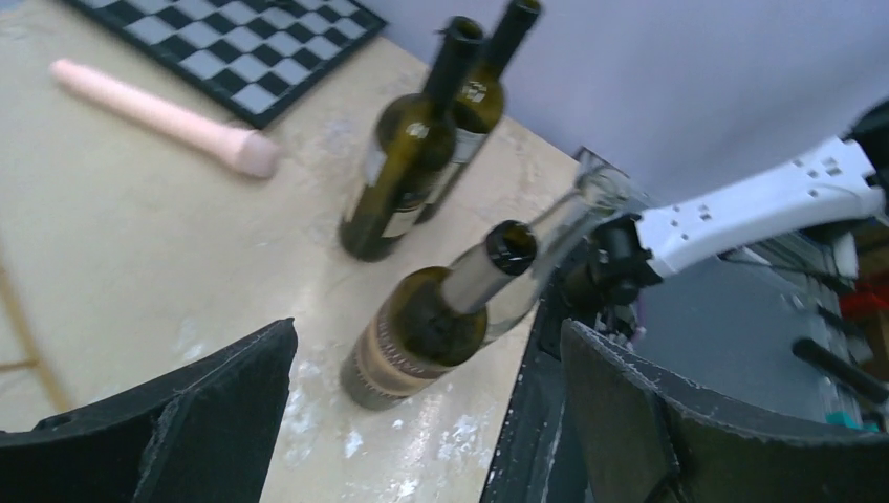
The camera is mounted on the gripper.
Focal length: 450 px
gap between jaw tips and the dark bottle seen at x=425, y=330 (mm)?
Roughly 149 mm
